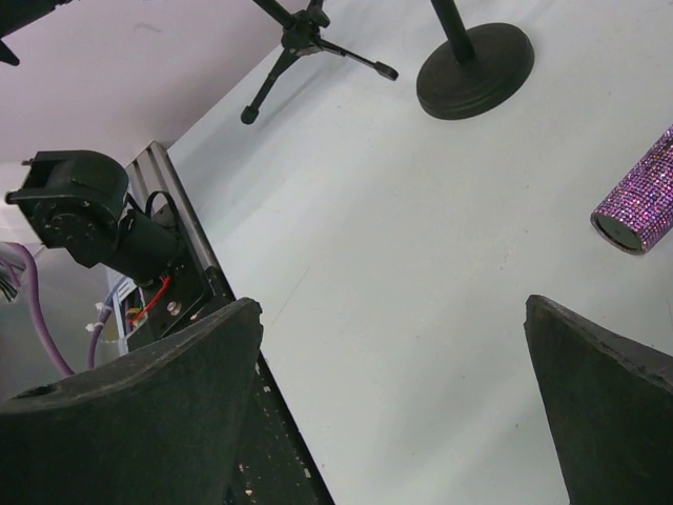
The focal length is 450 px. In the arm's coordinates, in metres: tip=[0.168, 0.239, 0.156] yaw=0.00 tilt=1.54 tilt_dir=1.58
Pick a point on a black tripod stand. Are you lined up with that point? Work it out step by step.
Black tripod stand: at (305, 42)
Spot straight below the gripper: (515, 424)
Gap right in the picture ≈ -0.122 m
Gap up in the picture ≈ 0.361 m
Picture right, in the arm's axes = (cos(yaw), sin(yaw)) = (cos(0.00), sin(0.00)) = (1.000, 0.000)
Picture up, in the arm's axes = (-sin(yaw), cos(yaw)) = (0.000, 1.000)
Move = gap right × picture right + gap up × picture up = -0.122 × (1.000, 0.000) + 0.361 × (0.000, 1.000) = (-0.122, 0.361) m
New position = tip + move = (0.168, 0.239) + (-0.122, 0.361) = (0.046, 0.600) m
Length of the move = √((-0.122)² + 0.361²) = 0.381 m
Lined up (within 0.02 m)? 0.381 ≥ 0.02, so no
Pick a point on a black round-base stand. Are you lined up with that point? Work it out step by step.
Black round-base stand: at (477, 67)
Spot straight below the gripper: (515, 424)
Gap right in the picture ≈ 0.026 m, ignoring height (the point only appears left of the landing spot because of the viewpoint)
Gap up in the picture ≈ 0.294 m
Picture right, in the arm's axes = (cos(yaw), sin(yaw)) = (cos(0.00), sin(0.00)) = (1.000, 0.000)
Picture up, in the arm's axes = (-sin(yaw), cos(yaw)) = (0.000, 1.000)
Move = gap right × picture right + gap up × picture up = 0.026 × (1.000, 0.000) + 0.294 × (0.000, 1.000) = (0.026, 0.294) m
New position = tip + move = (0.168, 0.239) + (0.026, 0.294) = (0.194, 0.533) m
Length of the move = √(0.026² + 0.294²) = 0.295 m
Lined up (within 0.02 m)? 0.295 ≥ 0.02, so no
